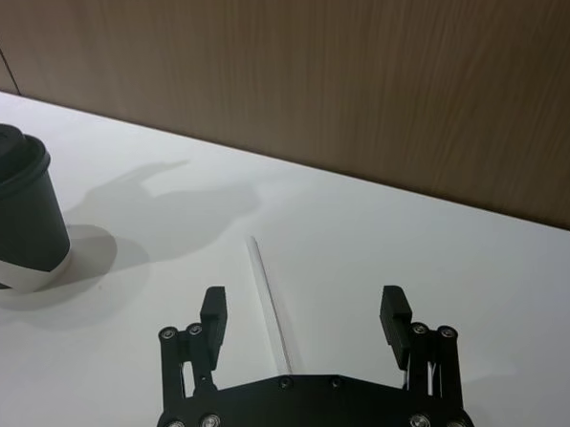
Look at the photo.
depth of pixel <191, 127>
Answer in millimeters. 468 millimeters
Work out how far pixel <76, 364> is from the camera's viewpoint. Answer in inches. 9.2 inches
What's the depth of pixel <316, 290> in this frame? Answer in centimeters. 28.1 centimeters
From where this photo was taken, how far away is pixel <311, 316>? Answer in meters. 0.264 meters
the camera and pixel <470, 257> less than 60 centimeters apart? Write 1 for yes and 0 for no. 1
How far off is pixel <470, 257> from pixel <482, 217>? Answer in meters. 0.057 meters
